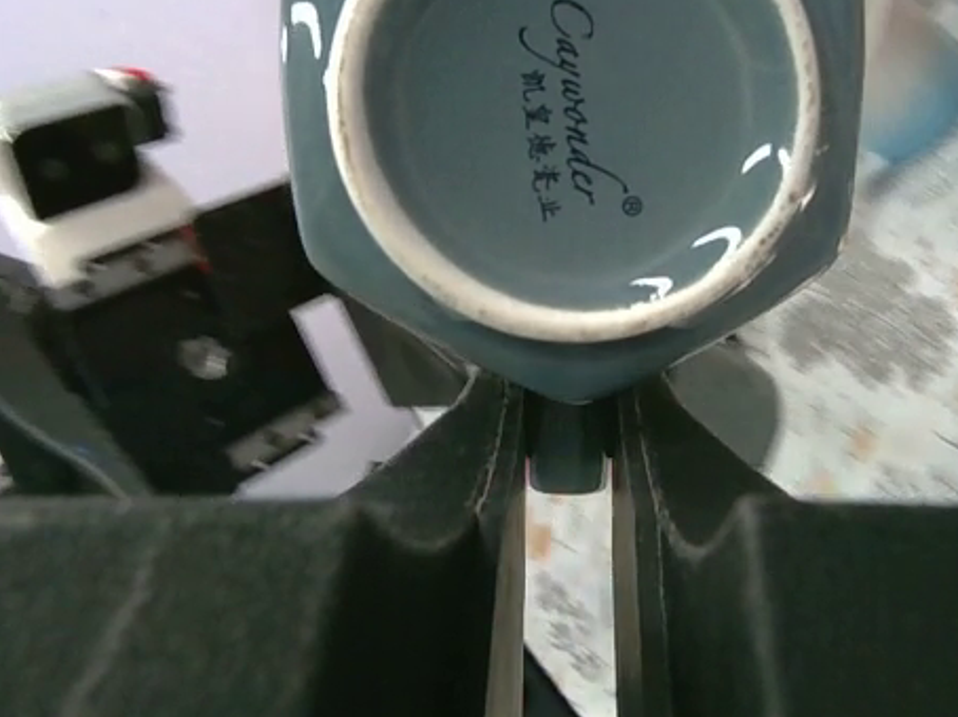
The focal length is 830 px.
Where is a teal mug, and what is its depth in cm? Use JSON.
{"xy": [572, 41], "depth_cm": 7.6}
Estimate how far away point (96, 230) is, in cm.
29.1
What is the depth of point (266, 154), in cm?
82.2
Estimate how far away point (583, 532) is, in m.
0.582
